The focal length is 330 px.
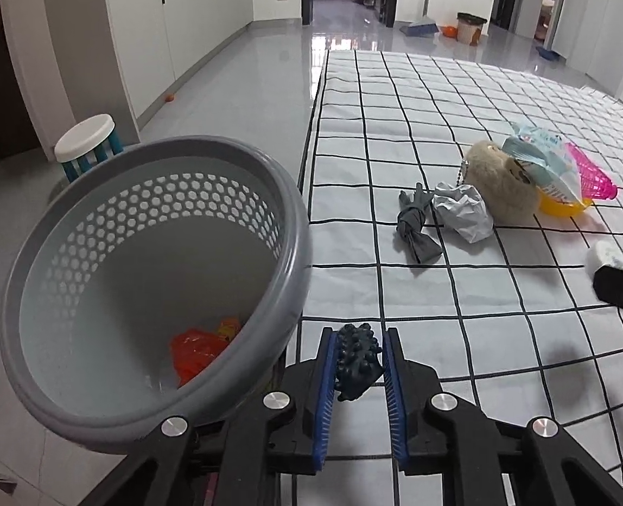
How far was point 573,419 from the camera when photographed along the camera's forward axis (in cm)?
12.8

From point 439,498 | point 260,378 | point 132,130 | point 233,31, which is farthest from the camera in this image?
point 233,31

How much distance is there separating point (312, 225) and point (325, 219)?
10 millimetres

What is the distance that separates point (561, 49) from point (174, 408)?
408.0 centimetres

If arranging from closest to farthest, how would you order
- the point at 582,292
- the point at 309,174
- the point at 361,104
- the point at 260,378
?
the point at 260,378, the point at 582,292, the point at 309,174, the point at 361,104

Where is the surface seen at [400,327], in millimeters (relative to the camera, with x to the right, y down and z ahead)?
(49, 42, 179)

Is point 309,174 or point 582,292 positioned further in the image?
point 309,174

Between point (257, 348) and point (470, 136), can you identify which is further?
point (470, 136)

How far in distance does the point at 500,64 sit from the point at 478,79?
2166 millimetres

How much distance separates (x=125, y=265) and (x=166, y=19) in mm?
1499

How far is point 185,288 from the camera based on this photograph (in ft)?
1.263

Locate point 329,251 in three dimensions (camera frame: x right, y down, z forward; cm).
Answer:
(1.2, -0.1, 21.8)

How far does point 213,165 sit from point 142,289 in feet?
0.581

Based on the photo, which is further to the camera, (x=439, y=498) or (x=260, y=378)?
(x=260, y=378)

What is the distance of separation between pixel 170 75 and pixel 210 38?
0.601 m

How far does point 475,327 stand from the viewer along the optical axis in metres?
0.175

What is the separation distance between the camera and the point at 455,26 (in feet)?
7.475

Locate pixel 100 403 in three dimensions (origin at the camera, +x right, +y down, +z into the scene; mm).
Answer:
(-197, 133, 236)

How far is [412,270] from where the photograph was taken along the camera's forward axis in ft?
0.672

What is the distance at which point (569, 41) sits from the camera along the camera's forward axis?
2.128 meters

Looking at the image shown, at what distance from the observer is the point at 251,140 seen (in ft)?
3.823

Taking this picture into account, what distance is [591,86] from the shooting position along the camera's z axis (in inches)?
75.00

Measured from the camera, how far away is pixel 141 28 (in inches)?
40.62
